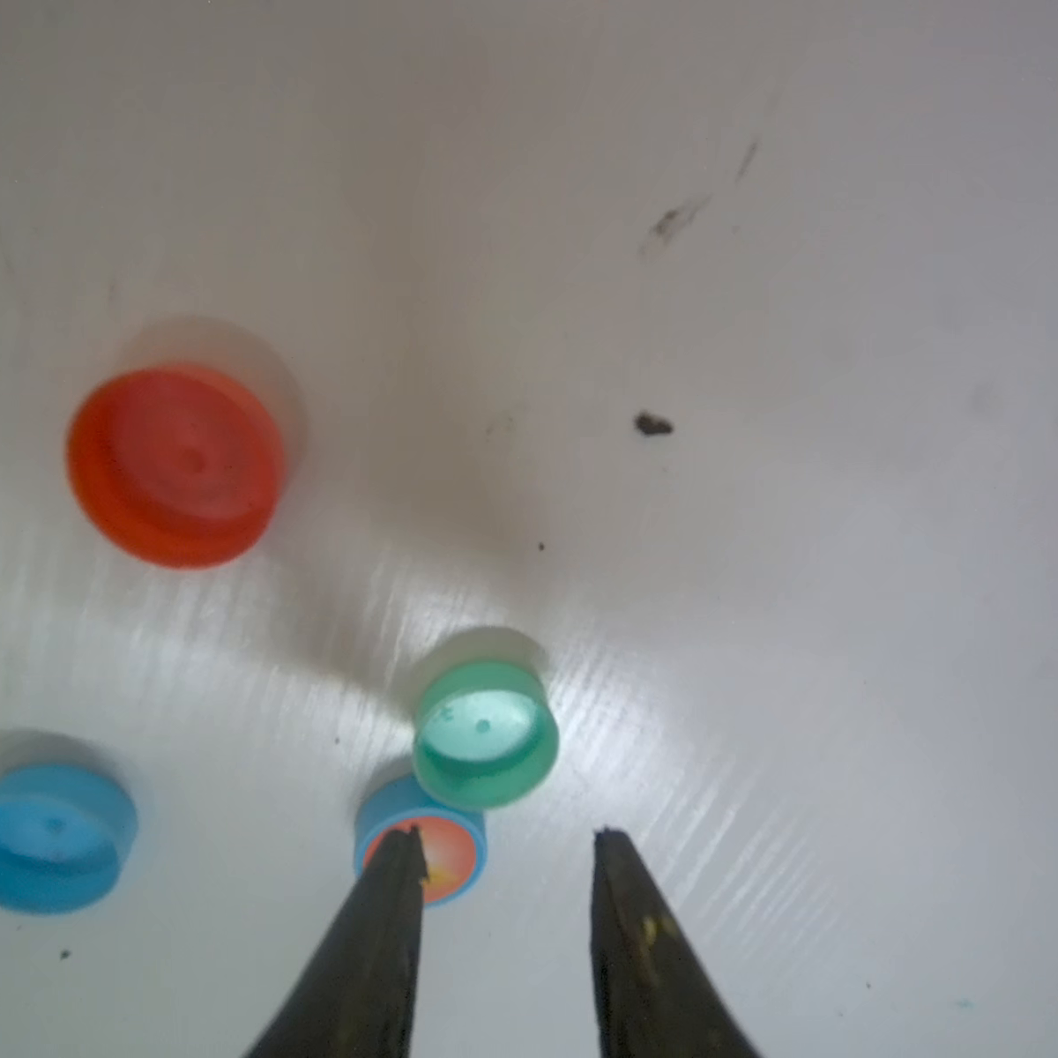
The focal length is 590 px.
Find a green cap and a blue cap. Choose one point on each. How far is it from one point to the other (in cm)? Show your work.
Green cap: pixel (483, 718), depth ≈ 10.9 cm
Blue cap: pixel (42, 843), depth ≈ 10.6 cm
Offset in the image plane ≈ 8.2 cm
Depth offset = 10.9 − 10.6 = 0.3 cm
Distance = √(offset in the image plane² + depth offset²) = √(8.2² + 0.3²) = 8.2 cm
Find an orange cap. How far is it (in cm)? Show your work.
Location: (177, 460)
Opposite edges: (175, 363), (175, 567)
Size in pixels = 567 − 363 = 204 px
Real size ≈ 2.7 cm
Distance = focal length × real size ÷ size in pixels = 590 × 2.7 ÷ 204 = 7.8 cm
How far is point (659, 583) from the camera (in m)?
0.107
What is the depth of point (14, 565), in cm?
8.8
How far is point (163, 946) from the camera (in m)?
0.122
